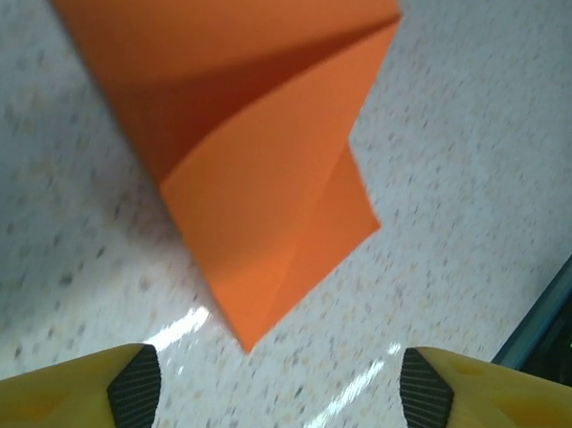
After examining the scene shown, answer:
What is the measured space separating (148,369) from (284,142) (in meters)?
0.076

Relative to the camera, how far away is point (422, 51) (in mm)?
230

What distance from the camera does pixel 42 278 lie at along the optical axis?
0.116 metres

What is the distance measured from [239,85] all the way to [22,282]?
0.086m

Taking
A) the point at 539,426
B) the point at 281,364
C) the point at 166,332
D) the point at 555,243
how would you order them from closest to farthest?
the point at 539,426, the point at 166,332, the point at 281,364, the point at 555,243

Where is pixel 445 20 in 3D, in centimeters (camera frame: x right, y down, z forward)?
(9.5, -11.5, 24.3)

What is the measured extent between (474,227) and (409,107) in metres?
0.102

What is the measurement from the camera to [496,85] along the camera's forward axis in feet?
0.936

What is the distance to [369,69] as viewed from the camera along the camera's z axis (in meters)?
0.131

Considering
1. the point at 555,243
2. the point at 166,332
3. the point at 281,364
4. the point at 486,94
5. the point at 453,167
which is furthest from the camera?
the point at 555,243

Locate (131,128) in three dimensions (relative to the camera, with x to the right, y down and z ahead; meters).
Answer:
(-0.050, -0.028, 0.129)

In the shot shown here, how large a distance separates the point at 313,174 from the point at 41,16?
0.093 m

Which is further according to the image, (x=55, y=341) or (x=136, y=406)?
(x=55, y=341)

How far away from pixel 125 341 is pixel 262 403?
0.067m

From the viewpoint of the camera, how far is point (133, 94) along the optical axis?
0.127 meters

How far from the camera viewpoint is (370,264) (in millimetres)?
208

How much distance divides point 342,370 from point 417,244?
0.083 m

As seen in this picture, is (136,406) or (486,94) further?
(486,94)

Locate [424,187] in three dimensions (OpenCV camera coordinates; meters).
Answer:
(0.079, -0.015, 0.236)

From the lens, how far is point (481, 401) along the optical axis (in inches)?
2.60

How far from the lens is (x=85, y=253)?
0.123 meters

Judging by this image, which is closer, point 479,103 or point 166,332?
point 166,332

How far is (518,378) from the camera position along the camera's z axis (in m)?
0.073
